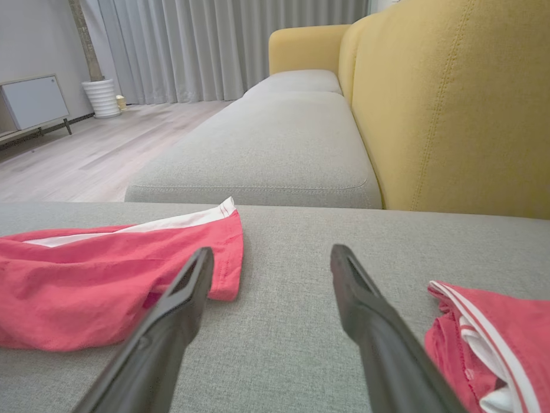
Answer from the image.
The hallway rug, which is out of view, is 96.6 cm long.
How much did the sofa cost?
I can't tell the sofa's price from a photo.

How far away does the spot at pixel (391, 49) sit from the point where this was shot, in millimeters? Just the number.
678

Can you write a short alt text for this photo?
A gripper reaches over a grey sofa seat with red and white fabric on it, with a yellow backrest and grey curtains beyond.

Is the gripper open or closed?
The gripper is open, with a clear gap between its two fingers.

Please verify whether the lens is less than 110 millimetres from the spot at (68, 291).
No.

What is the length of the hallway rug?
96.6 cm

